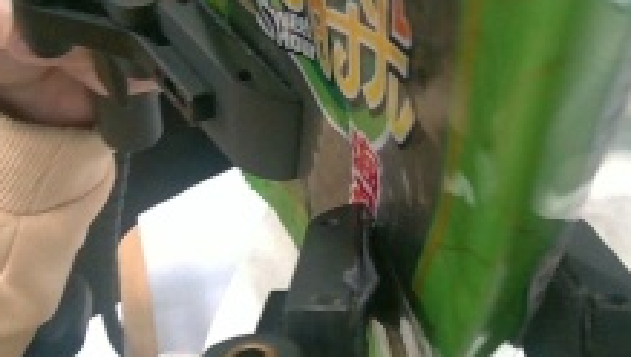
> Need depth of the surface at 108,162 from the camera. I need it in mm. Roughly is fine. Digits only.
275
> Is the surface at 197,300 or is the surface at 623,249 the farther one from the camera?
surface at 197,300
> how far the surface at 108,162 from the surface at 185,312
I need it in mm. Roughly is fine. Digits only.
136
